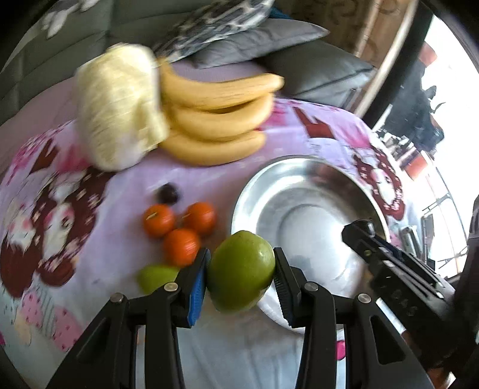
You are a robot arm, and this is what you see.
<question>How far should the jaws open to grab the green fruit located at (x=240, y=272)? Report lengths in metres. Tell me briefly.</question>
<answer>The green fruit located at (x=240, y=272) is roughly 0.036 metres across.</answer>
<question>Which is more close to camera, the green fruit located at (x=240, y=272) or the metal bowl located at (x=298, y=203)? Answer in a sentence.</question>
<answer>Of the green fruit located at (x=240, y=272) and the metal bowl located at (x=298, y=203), nearest the camera position is the green fruit.</answer>
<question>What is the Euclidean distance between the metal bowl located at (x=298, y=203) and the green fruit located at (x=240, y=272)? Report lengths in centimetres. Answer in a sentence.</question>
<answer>The distance separating the metal bowl located at (x=298, y=203) and the green fruit located at (x=240, y=272) is roughly 17.8 centimetres.</answer>
